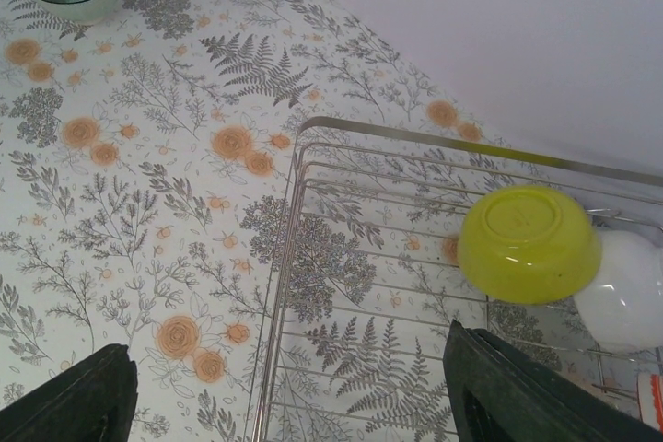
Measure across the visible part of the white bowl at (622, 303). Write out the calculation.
True size ≈ 10.3 cm
Edges: (621, 230), (621, 352)
Size in the image = 352 - 230 = 122 px
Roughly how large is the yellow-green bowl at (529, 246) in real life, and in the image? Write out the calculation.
True size ≈ 9.9 cm
Edges: (529, 186), (529, 303)
Size in the image = 303 - 186 = 117 px
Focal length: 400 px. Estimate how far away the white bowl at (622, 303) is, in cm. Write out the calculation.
Depth = focal length · true size / size in the image = 400 · 10.3 / 122 = 33.8 cm
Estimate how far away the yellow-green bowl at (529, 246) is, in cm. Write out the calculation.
Depth = focal length · true size / size in the image = 400 · 9.9 / 117 = 33.8 cm
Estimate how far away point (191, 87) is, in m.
0.48
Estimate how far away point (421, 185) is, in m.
0.45
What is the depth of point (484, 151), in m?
0.35
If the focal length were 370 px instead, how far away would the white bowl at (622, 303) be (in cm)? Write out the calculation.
Depth = focal length · true size / size in the image = 370 · 10.3 / 122 = 31.2 cm
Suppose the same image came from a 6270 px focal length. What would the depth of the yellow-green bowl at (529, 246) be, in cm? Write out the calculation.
Depth = focal length · true size / size in the image = 6270 · 9.9 / 117 = 530.5 cm
